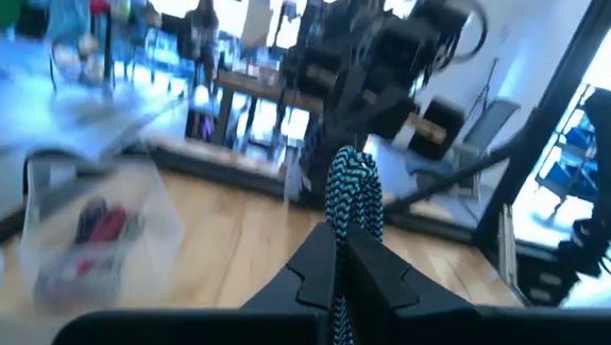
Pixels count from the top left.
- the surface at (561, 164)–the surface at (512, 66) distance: 1.23 m
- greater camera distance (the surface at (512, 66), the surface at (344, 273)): the surface at (512, 66)
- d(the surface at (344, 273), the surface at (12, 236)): 0.47 m
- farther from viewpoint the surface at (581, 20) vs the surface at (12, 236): the surface at (581, 20)
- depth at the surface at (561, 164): 3.81 m
